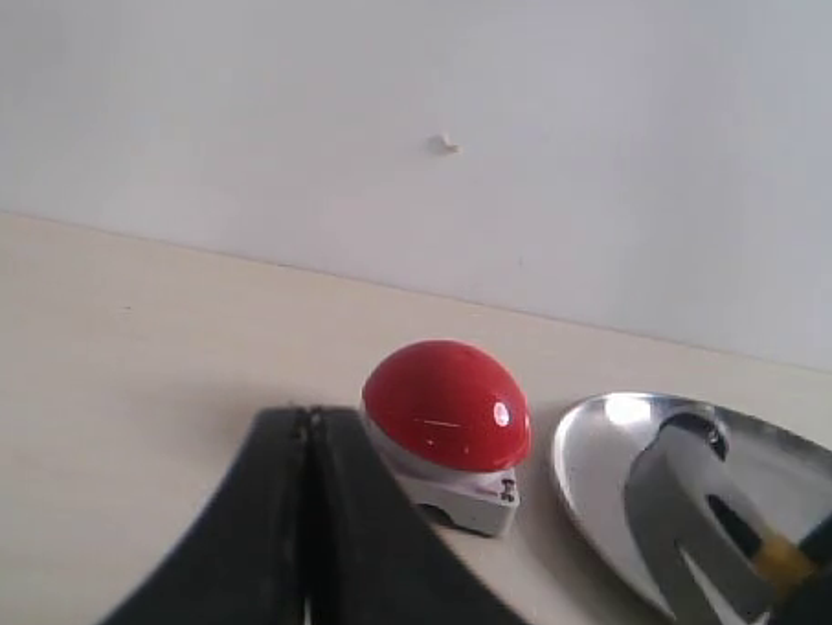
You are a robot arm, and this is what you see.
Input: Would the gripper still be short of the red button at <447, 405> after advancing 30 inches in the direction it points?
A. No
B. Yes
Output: A. No
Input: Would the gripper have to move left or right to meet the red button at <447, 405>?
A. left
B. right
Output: B. right
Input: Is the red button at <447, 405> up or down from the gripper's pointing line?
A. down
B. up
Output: A. down
